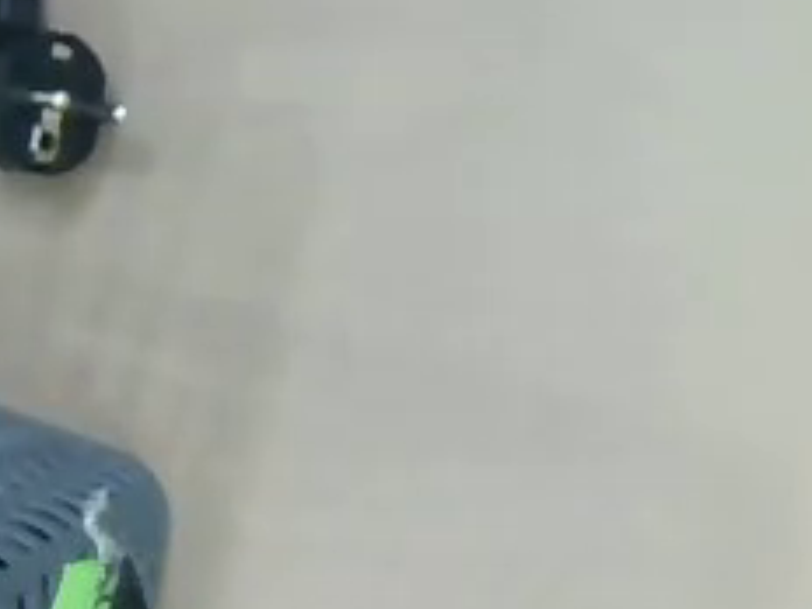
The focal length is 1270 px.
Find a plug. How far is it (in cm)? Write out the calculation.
Location: (33, 103)
Opposite edges: (23, 170), (57, 34)
Apparent size = √((57 − 23)² + (170 − 34)²) = 140 px
Real size ≈ 3.6 cm
Depth = focal length × real size ÷ apparent size = 1270 × 3.6 ÷ 140 = 32.7 cm
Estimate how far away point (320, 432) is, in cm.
33.4
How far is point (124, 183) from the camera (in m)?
0.335
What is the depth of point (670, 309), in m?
0.327
